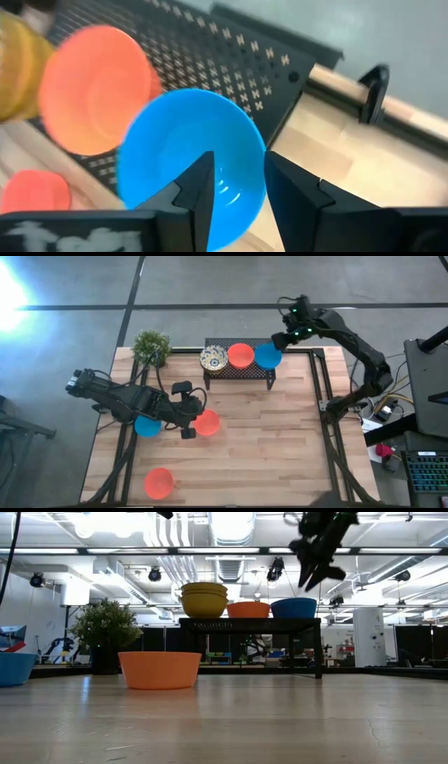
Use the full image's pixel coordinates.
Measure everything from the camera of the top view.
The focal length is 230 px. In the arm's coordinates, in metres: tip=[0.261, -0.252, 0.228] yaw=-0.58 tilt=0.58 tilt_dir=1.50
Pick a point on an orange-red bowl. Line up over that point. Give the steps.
Orange-red bowl: at (95, 88)
Going straight down, the gripper lands at: (279, 159)
Offset right in the image ≈ -0.187 m
Offset up in the image ≈ 0.077 m
Image right, in the arm's axes = (cos(yaw), sin(yaw)) = (cos(-0.58), sin(-0.58)) = (0.836, -0.548)
Image up, in the arm's axes = (-sin(yaw), cos(yaw)) = (0.548, 0.836)
Move = offset right * image right + offset up * image up = -0.187 * (0.836, -0.548) + 0.077 * (0.548, 0.836) = (-0.114, 0.167) m
Target = tip + move = (0.261, -0.252) + (-0.114, 0.167) = (0.147, -0.085) m
Length of the move = sqrt((-0.114)^2 + 0.167^2) = 0.202 m
Lined up before moving (within 0.02 m)? 0.202 >= 0.02, so no
